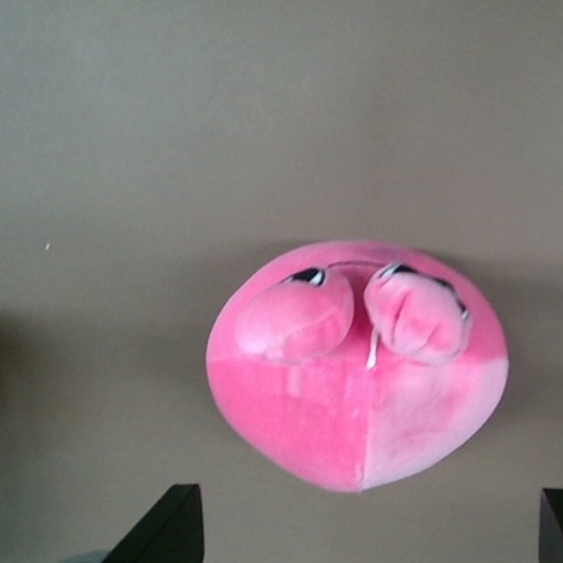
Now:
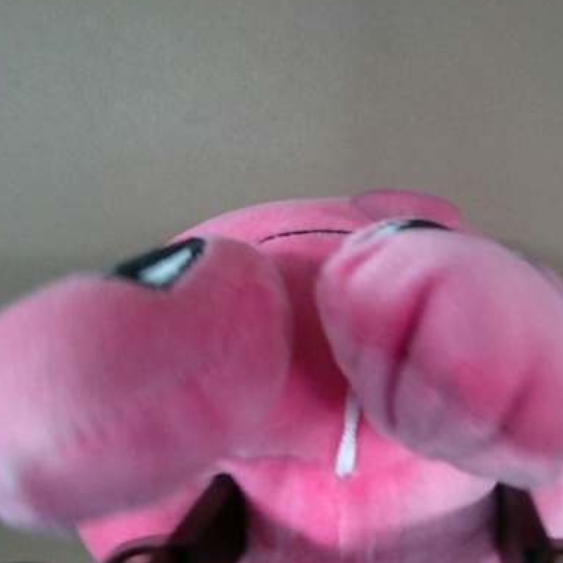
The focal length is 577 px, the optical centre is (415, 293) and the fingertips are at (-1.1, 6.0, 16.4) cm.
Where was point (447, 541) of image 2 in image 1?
[414, 402]
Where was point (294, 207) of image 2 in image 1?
[341, 247]
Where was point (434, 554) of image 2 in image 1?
[408, 407]
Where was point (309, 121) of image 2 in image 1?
[335, 180]
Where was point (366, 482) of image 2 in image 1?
[380, 371]
